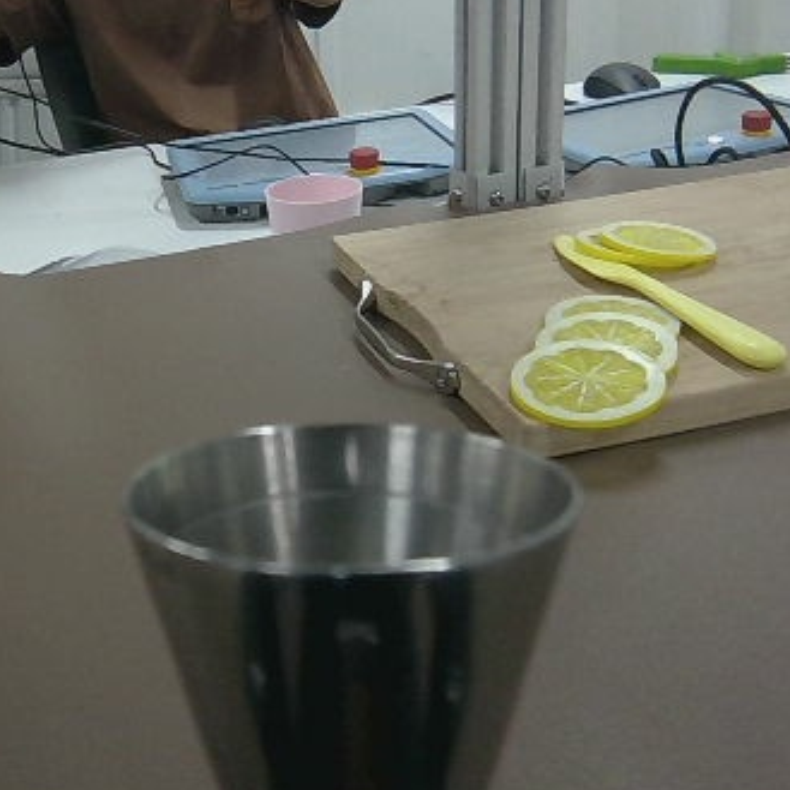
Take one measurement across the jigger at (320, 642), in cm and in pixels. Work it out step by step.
True size ≈ 4.5 cm
Opposite edges: (169, 642), (531, 642)
Size in the image = 531 − 169 = 362 px
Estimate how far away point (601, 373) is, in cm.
44.0
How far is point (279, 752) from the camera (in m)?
0.135
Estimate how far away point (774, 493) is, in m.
0.399
